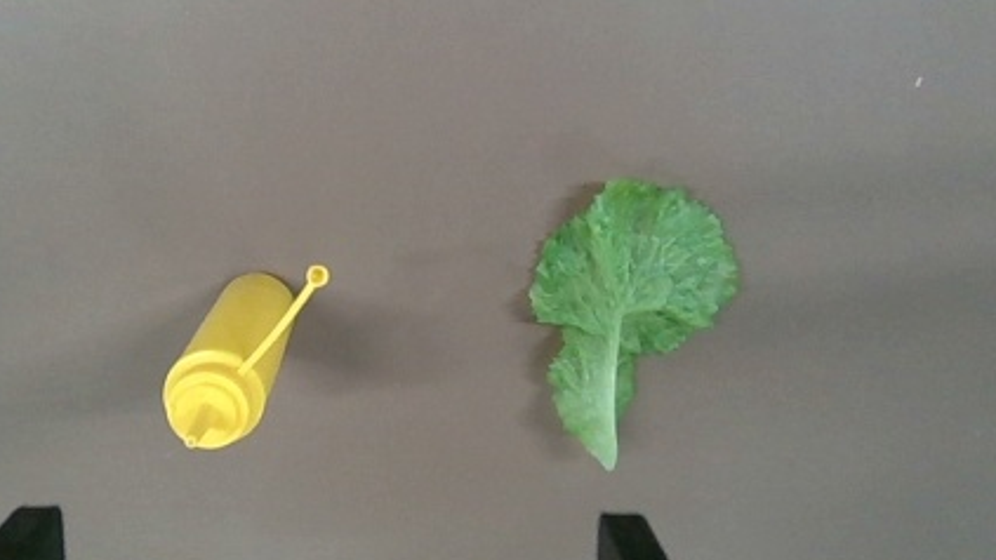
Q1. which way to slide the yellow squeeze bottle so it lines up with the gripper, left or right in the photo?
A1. right

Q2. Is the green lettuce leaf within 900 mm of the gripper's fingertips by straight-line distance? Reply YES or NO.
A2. YES

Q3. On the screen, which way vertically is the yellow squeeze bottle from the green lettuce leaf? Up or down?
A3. down

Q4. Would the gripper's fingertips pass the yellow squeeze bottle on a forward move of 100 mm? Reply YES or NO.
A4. NO

